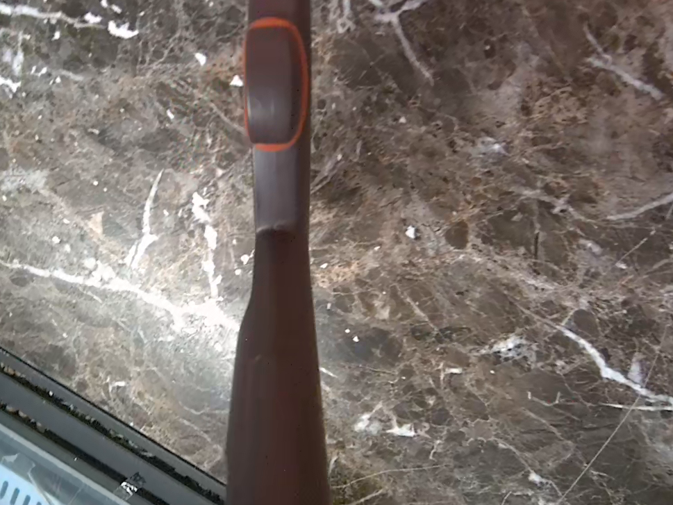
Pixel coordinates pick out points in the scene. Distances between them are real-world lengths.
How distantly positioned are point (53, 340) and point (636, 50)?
0.432 metres

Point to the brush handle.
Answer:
(278, 274)

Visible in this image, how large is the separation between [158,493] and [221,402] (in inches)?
3.75

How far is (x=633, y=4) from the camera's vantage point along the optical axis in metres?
0.303

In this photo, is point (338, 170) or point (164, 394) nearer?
point (338, 170)

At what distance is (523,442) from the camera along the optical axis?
34.2cm

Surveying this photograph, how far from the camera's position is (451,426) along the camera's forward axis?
34.1 centimetres

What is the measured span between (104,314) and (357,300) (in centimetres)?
19.0

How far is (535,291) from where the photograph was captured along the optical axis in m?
0.327

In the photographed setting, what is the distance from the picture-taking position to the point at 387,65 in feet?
1.011

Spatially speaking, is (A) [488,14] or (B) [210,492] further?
(B) [210,492]

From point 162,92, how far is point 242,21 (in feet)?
0.225

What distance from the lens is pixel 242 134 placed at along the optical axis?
0.316 metres

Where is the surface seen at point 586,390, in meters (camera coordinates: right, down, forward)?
(0.163, 0.087, 0.336)

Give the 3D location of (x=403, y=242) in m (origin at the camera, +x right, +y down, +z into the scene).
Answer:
(0.042, -0.005, 0.324)

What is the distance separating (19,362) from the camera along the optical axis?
0.341m

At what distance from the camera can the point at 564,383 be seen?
13.22 inches

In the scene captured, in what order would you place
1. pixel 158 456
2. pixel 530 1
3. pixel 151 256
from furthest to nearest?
1. pixel 158 456
2. pixel 151 256
3. pixel 530 1
